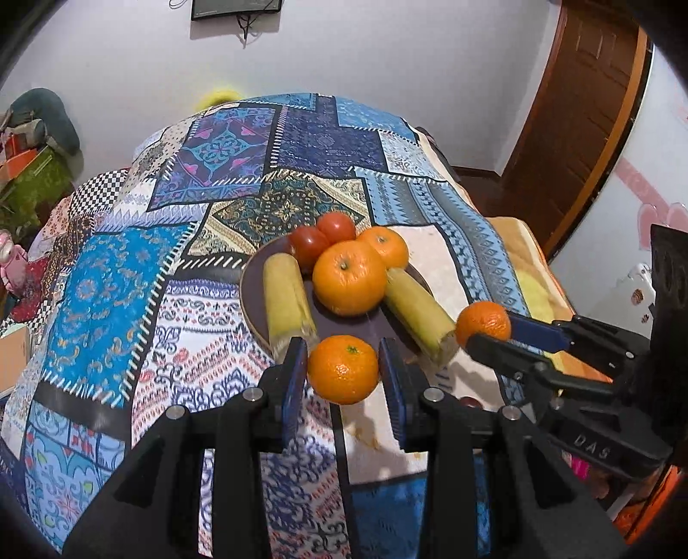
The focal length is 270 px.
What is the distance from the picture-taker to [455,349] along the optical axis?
189 millimetres

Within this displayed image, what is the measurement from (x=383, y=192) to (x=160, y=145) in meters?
0.506

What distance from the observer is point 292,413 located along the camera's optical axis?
0.079 metres

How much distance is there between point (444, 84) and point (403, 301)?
166.0 centimetres

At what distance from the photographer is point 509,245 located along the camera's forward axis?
0.325 metres

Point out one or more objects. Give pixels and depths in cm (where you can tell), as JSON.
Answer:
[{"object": "dark plate", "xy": [344, 325], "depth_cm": 23.9}, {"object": "wooden door", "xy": [572, 108]}, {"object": "patchwork tablecloth", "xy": [129, 280], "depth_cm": 22.8}, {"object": "small mandarin", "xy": [343, 369], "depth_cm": 10.9}]

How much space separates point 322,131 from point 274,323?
43.4cm

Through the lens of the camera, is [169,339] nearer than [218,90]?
Yes

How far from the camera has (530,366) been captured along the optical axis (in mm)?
106

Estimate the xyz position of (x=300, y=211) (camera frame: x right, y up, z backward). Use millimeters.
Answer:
(-58, 86, -333)

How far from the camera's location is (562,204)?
1.369 metres

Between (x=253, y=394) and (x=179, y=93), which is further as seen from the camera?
(x=179, y=93)

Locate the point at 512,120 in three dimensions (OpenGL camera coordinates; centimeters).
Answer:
(135.1, 126.9, -153.8)

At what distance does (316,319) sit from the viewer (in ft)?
0.781

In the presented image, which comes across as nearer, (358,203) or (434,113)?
(358,203)

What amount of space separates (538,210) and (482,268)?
1918 mm

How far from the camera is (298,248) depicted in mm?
253

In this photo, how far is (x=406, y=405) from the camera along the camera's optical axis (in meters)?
0.073
